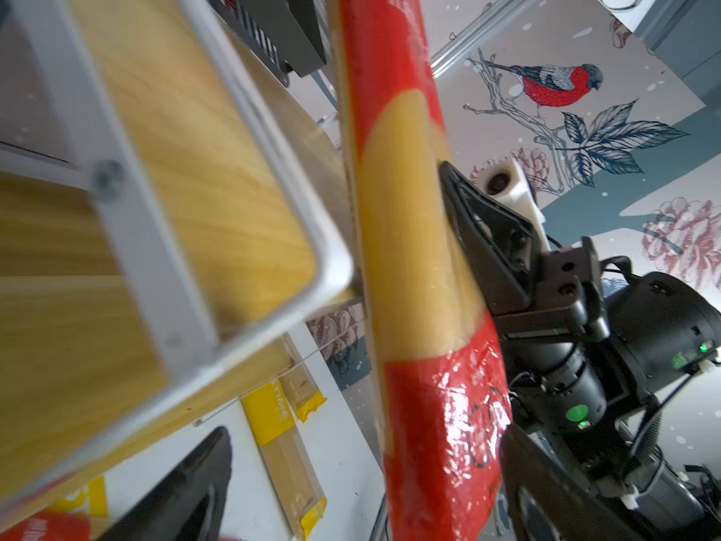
What's the extra depth of point (301, 373) beyond point (602, 318)?
=> 45.9 cm
What is the true 3D distance from point (516, 278) to point (489, 358)?
=> 4.7 cm
Find the distance between point (516, 278) and the camera.
=> 16.1 cm
Depth to point (405, 143), please.
=> 12.1 cm
